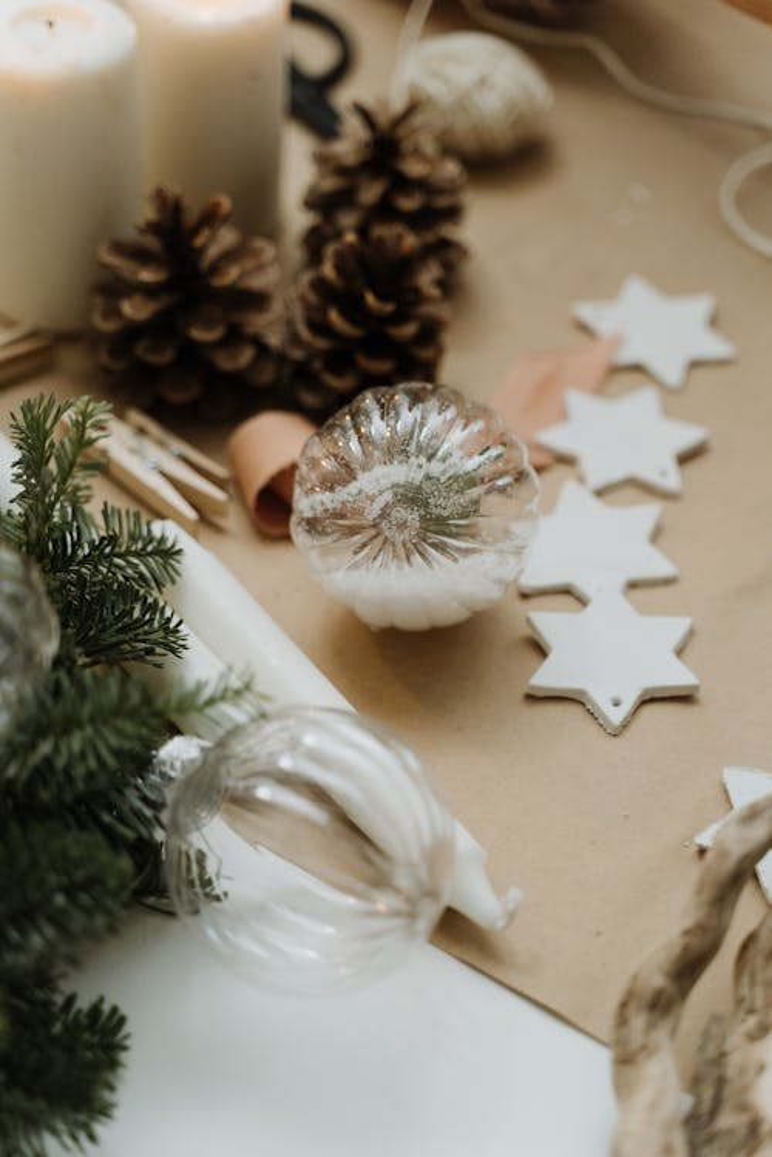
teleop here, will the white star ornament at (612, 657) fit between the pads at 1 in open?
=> No
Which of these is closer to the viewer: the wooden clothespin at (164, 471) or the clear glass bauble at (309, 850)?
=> The clear glass bauble
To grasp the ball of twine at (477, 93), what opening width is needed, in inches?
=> Approximately 2.6 in
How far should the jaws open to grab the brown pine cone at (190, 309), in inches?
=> Approximately 2.7 in
